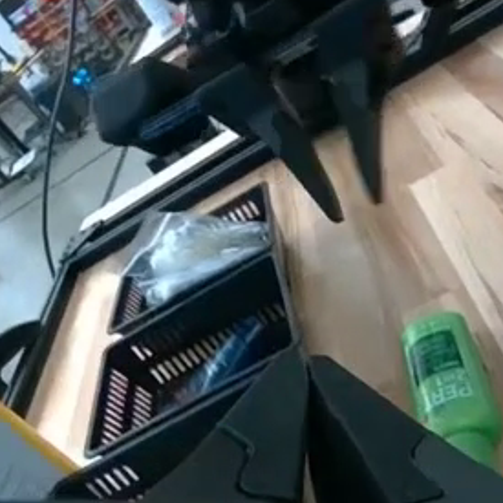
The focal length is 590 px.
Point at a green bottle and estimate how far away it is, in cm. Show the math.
Pixel: (454, 401)
Opposite edges: (415, 407), (486, 383)
Size in pixels = √((486 − 415)² + (407 − 383)²) = 75 px
True size ≈ 3.6 cm
Depth = focal length × true size / size in pixels = 590 × 3.6 / 75 = 28.3 cm
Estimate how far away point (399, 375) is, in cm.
34.8
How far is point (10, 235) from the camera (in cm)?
468.2
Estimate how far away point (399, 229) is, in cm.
45.5
